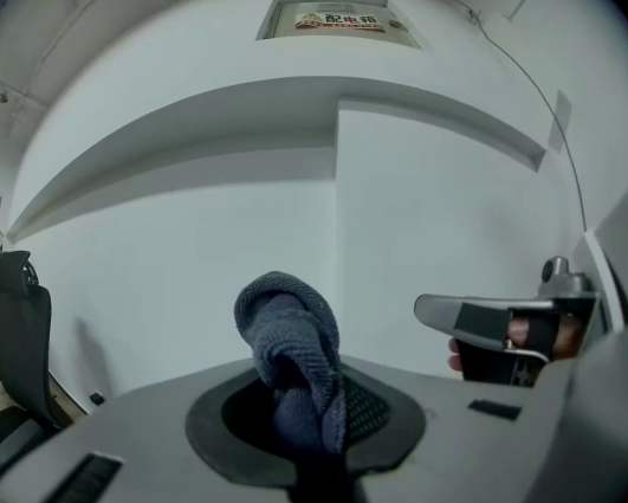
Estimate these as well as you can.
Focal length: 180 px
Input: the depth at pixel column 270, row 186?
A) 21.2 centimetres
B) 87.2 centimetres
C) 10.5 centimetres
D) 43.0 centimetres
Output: D) 43.0 centimetres
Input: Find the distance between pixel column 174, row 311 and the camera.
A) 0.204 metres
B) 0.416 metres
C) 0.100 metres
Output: B) 0.416 metres
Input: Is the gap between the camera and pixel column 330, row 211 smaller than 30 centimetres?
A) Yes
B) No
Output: B) No
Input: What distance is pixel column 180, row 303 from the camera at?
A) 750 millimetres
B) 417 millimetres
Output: B) 417 millimetres
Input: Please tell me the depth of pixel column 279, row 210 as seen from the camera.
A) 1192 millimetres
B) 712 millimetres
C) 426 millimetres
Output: C) 426 millimetres
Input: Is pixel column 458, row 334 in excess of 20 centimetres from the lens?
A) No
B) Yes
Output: A) No
